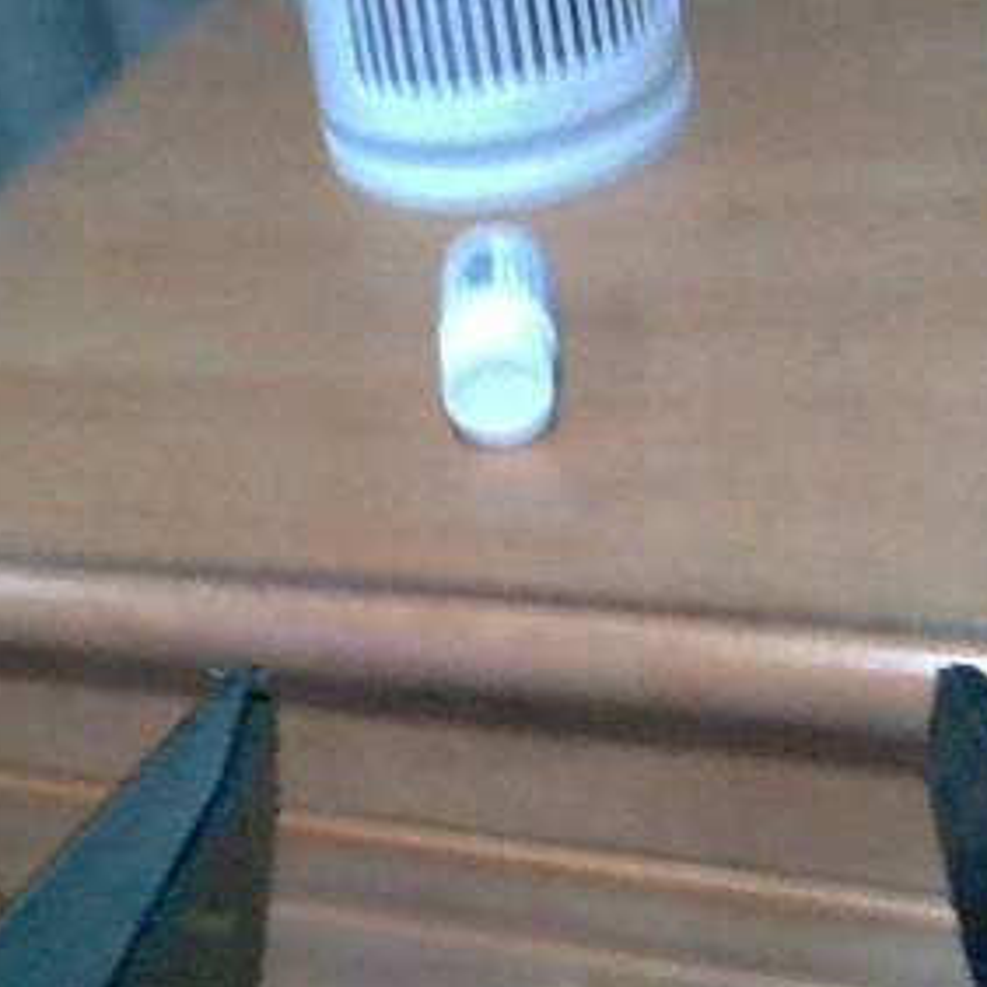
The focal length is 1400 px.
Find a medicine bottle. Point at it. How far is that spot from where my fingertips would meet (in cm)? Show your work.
Where the fingertips would meet: at (586, 718), depth: about 10.0 cm
Medicine bottle: at (498, 334), depth: about 32.0 cm
Forward = object depth - fingertip depth = 32.0 - 10.0 = 22.0 cm
Right of the fingertips: about -0.3 cm
Down from the fingertips: about -3.9 cm
Total distance = sqrt(forward^2 + right^2 + down^2) = sqrt(22.0^2 + (-0.3)^2 + (-3.9)^2) = 22.3 cm
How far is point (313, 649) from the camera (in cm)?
30.3
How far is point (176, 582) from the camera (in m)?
0.316
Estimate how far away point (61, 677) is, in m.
0.357
